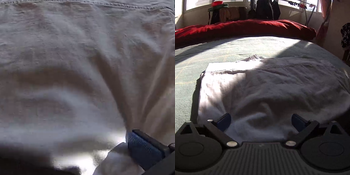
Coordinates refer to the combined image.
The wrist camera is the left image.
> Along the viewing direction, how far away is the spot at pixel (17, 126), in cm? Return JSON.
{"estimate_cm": 15.4}
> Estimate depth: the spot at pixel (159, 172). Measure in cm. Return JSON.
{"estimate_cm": 7.4}
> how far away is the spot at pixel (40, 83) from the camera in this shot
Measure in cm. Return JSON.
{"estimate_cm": 17.8}
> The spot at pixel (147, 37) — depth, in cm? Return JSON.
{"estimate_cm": 21.2}
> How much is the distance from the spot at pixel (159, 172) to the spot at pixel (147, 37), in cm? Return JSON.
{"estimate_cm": 16.1}
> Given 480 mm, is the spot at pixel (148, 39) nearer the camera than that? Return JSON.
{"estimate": true}
